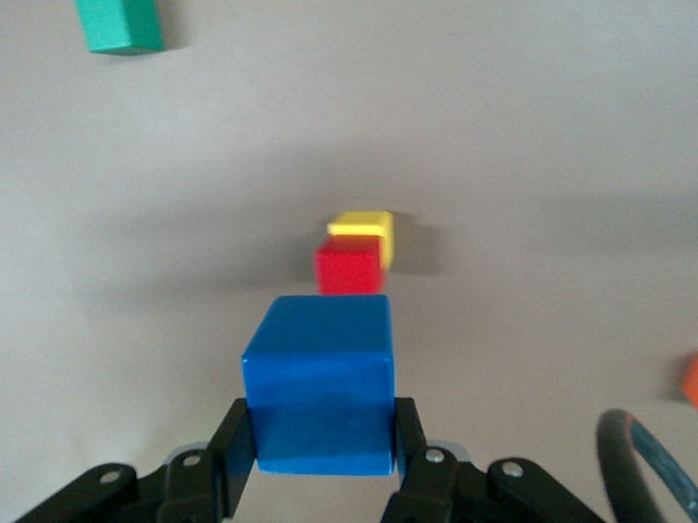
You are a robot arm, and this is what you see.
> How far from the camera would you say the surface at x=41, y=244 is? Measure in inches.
About 22.2 inches from the camera.
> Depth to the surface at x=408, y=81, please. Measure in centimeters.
37.5 centimeters, roughly.
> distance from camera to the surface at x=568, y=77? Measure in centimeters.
Looks like 34.4 centimeters.
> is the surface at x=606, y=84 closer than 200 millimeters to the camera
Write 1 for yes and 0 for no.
0
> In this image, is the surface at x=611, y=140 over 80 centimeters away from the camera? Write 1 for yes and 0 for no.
0
